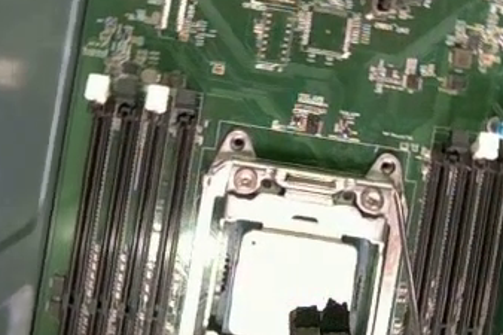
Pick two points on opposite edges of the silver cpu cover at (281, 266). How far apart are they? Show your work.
Physical size: about 7.5 cm
Opposite edges: (195, 253), (397, 284)
Apparent size = sqrt((397 - 195)^2 + (284 - 253)^2) = 204 px
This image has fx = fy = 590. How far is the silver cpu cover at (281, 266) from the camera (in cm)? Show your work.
Depth = focal length * physical size / apparent size = 590 * 7.5 / 204 = 21.7 cm
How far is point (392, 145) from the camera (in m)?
0.219
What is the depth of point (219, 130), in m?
0.217
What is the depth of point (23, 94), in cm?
17.8
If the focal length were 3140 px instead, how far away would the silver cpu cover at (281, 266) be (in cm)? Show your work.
Depth = focal length * physical size / apparent size = 3140 * 7.5 / 204 = 115.4 cm
